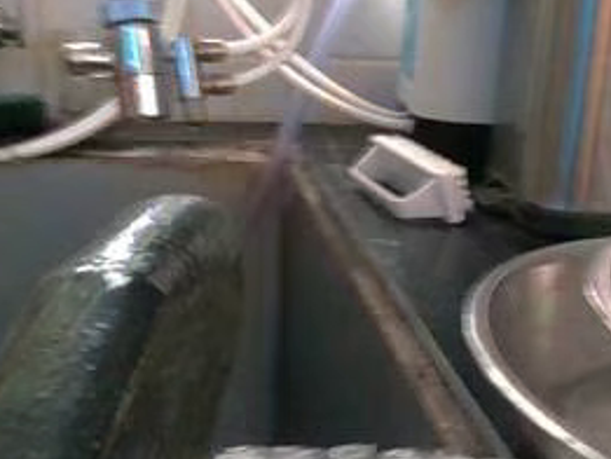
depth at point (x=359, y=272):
36.8 cm
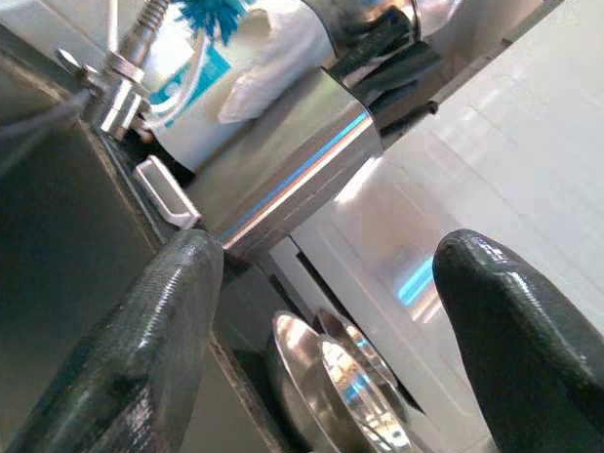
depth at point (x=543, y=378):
6.0 cm
